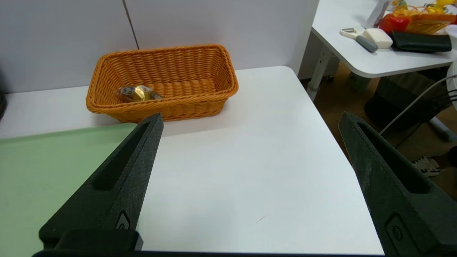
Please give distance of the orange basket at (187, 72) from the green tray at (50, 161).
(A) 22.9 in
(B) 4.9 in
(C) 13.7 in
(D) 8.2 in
C
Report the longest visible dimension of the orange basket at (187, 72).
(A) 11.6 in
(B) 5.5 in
A
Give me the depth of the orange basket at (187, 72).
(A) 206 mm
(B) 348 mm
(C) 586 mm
C
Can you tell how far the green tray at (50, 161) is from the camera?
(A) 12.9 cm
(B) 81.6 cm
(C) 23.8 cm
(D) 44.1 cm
D
